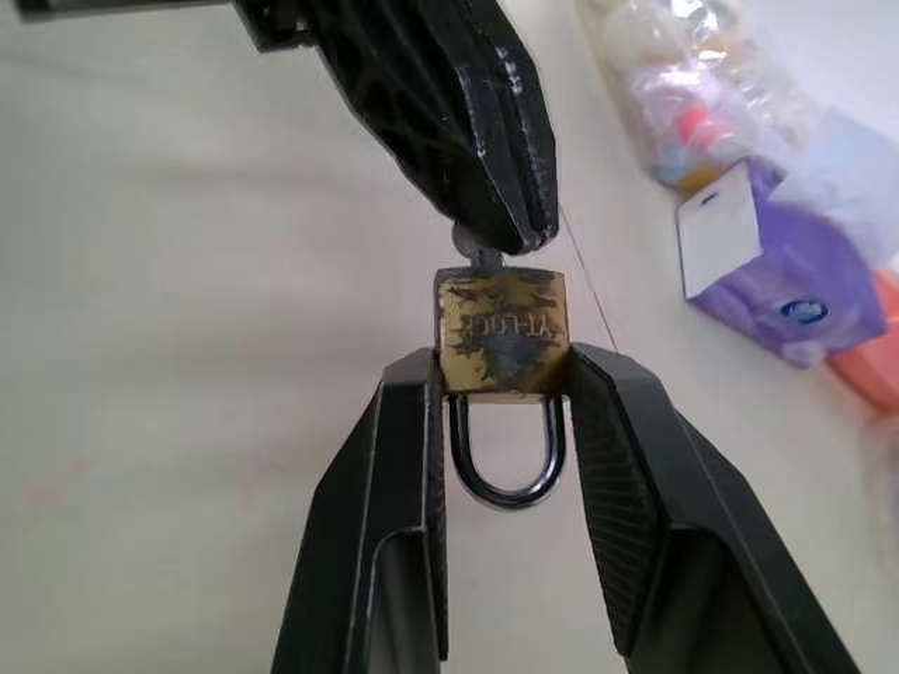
If claim one is that the purple box at column 769, row 267 is narrower than the brass padlock and claim two is that the purple box at column 769, row 267 is wider than the brass padlock, which is mistaken, claim one or claim two?
Claim one.
Would the gripper need to open wider for the purple box at column 769, row 267 than for the brass padlock?
Yes.
